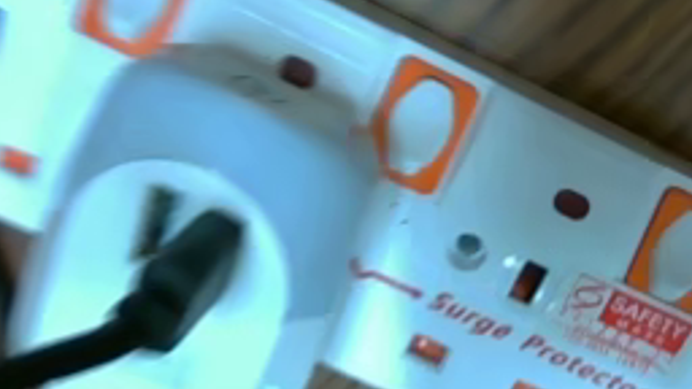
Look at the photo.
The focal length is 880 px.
Of the spot at (523, 68) and the spot at (209, 306), the camera is closer to the spot at (209, 306).
Along the camera's viewing axis, the spot at (387, 214) is 16.4 centimetres out.
From where the picture was taken, the spot at (504, 212) is about 16.0 centimetres away.
The estimated distance from the spot at (425, 301) to the spot at (523, 68) is 5.1 centimetres.
In camera coordinates, the spot at (620, 9) has a depth of 17.0 centimetres.
The 3D distance between the spot at (209, 306) and the spot at (504, 212) comes to 5.8 centimetres.
In the real scene, the spot at (620, 9) and the spot at (387, 214) are separated by 6.1 centimetres, point to point.
